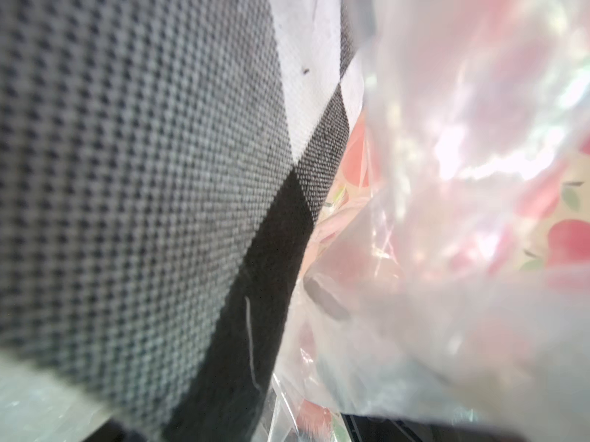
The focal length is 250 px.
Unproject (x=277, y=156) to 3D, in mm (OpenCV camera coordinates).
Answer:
(-5, -19, 78)

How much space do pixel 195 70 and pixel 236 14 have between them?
16 millimetres

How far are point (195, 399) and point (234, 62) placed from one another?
0.074m

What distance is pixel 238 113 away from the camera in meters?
0.061

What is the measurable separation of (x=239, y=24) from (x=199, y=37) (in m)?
0.011

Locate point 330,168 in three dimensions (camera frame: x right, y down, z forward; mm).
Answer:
(17, -23, 113)

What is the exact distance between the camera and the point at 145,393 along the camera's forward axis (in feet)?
0.166

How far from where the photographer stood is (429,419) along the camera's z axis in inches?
3.16

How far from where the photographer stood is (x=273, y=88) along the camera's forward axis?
70 millimetres

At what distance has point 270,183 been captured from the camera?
7.7 centimetres

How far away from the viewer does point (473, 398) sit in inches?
6.81

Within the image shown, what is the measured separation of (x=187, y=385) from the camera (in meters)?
0.059

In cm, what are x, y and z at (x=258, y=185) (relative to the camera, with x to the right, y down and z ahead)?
(-1.0, -1.0, 7.2)

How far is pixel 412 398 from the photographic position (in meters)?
0.136

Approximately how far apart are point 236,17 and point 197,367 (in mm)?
75

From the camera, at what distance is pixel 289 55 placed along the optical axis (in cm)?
7.2
